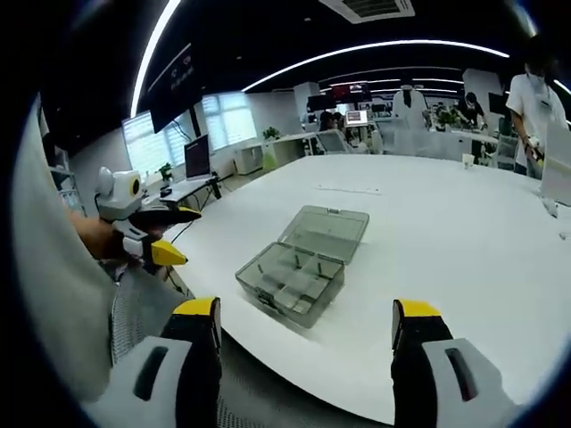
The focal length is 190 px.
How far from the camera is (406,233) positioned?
392 mm

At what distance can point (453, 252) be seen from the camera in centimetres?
29.2

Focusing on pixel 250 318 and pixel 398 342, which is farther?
pixel 250 318

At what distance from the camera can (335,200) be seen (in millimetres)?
625

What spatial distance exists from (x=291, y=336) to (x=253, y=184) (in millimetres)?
905

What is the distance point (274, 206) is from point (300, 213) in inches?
10.20

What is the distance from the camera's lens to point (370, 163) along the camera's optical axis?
0.96m

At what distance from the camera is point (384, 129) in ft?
5.82

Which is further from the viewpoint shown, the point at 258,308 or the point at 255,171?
the point at 255,171

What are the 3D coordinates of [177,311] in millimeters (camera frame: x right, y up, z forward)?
(-68, -52, 78)

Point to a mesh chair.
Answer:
(143, 308)

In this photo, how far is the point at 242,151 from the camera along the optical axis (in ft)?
14.23

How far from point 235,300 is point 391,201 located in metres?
0.51

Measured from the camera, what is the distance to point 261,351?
222mm

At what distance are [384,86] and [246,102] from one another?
3.92m

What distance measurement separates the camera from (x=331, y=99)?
10.975 ft

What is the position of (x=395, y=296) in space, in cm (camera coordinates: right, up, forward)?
(15.5, -12.9, 26.0)

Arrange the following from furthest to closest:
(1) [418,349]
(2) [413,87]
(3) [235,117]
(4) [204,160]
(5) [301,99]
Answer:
1. (5) [301,99]
2. (3) [235,117]
3. (2) [413,87]
4. (4) [204,160]
5. (1) [418,349]
